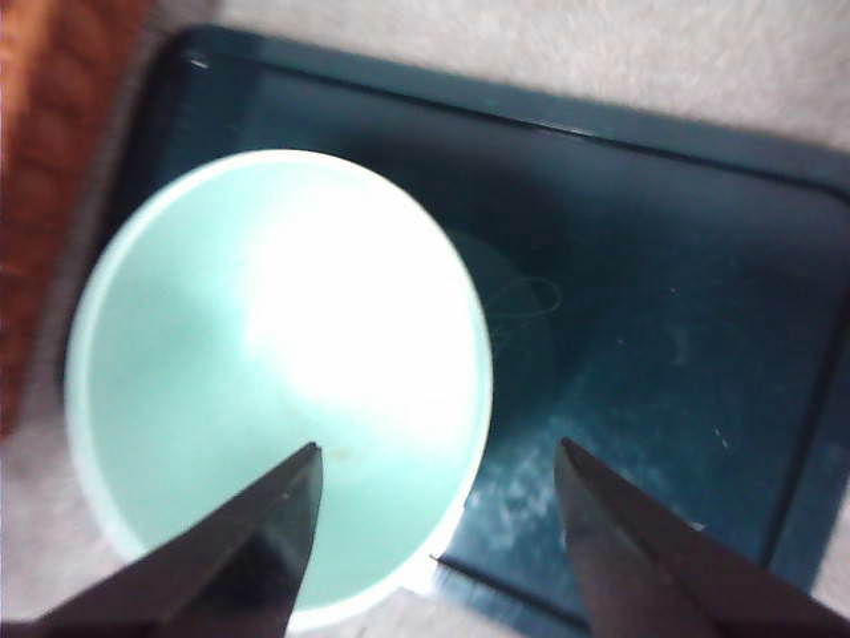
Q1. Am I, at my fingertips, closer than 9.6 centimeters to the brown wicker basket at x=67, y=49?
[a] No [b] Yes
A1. a

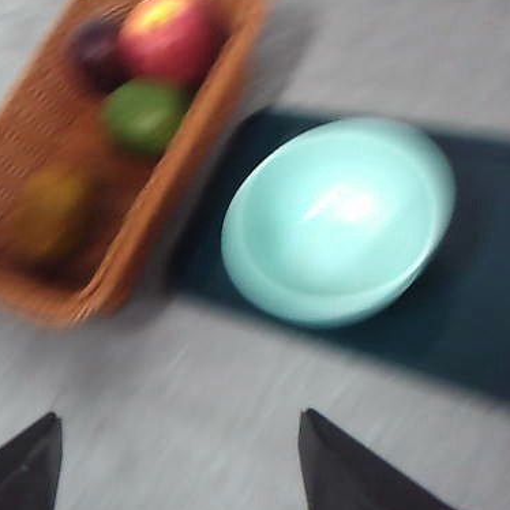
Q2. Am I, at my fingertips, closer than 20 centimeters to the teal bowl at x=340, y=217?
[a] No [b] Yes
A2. a

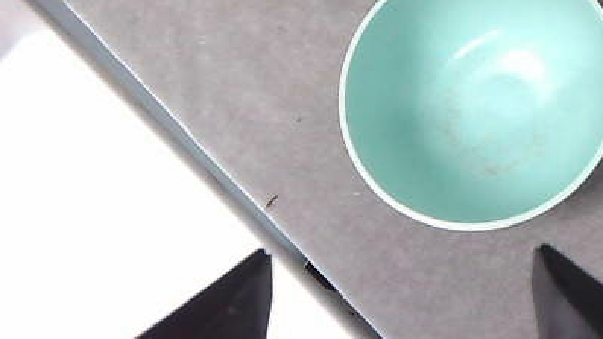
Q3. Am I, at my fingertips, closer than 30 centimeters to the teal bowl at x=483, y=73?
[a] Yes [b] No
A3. a

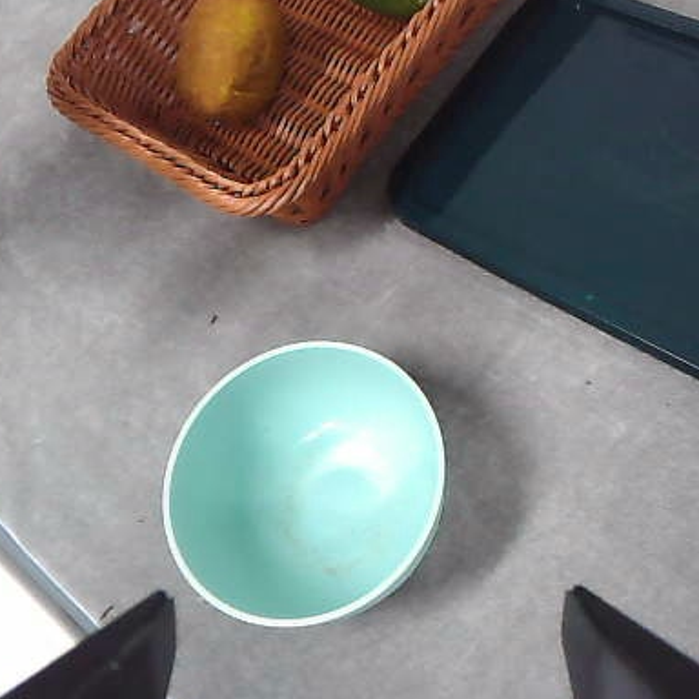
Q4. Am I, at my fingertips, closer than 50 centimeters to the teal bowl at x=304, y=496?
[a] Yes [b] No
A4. a

